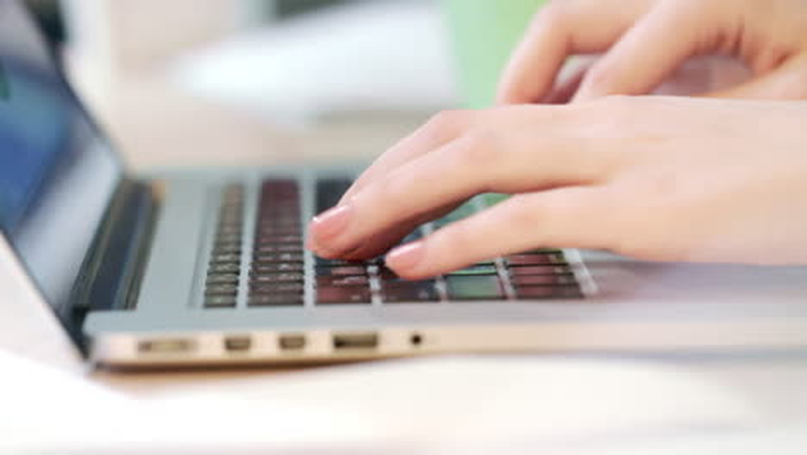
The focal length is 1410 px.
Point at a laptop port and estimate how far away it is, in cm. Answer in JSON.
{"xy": [166, 345], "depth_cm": 39.5}
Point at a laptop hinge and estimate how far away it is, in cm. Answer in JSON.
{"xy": [118, 252], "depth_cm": 46.5}
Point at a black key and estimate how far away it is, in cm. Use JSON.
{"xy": [547, 292], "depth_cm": 41.9}
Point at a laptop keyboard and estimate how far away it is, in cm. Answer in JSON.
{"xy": [356, 276], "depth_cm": 43.2}
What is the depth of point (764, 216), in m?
0.414
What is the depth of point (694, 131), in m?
0.431
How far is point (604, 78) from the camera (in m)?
0.510
